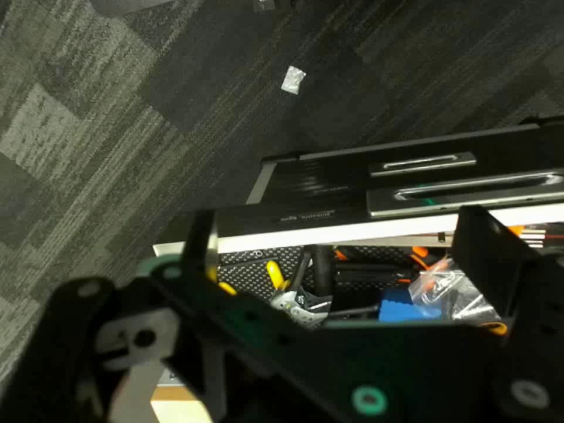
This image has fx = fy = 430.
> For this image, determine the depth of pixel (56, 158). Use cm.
140.6 cm
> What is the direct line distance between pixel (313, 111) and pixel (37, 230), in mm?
1114 mm
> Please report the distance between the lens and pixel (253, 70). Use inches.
45.7 in
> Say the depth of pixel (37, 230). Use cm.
157.0 cm
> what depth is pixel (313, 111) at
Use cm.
118.9 cm
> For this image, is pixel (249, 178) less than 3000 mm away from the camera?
yes
